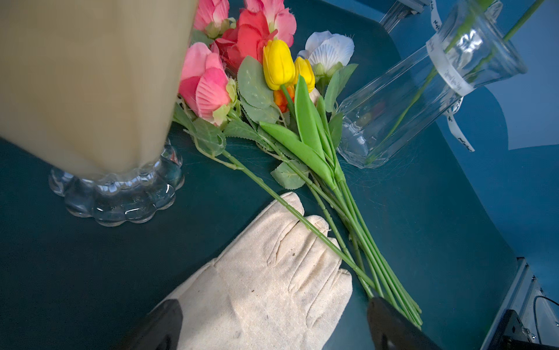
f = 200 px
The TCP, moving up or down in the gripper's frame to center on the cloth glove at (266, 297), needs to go 7.9 cm down.
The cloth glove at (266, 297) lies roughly 9.8 cm from the fingertips.
